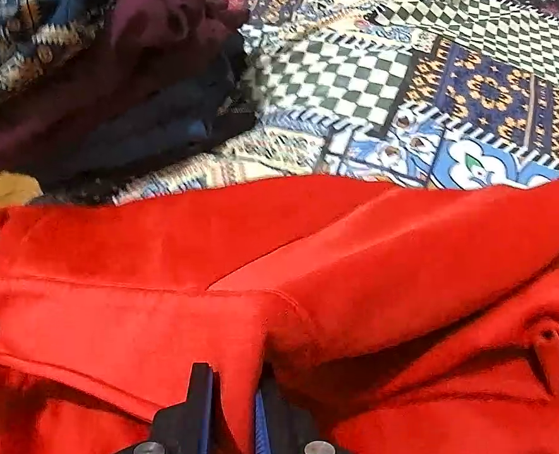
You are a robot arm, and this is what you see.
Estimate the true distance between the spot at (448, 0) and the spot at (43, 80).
46.5 cm
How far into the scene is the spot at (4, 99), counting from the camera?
25.9 cm
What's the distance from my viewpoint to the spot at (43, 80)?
26.0 cm
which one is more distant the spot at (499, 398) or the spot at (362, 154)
the spot at (362, 154)
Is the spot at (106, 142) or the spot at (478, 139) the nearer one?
the spot at (478, 139)
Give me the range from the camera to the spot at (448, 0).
40.5 cm
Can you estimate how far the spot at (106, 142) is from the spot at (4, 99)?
10.7 cm
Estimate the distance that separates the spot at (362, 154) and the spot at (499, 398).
20.9 cm
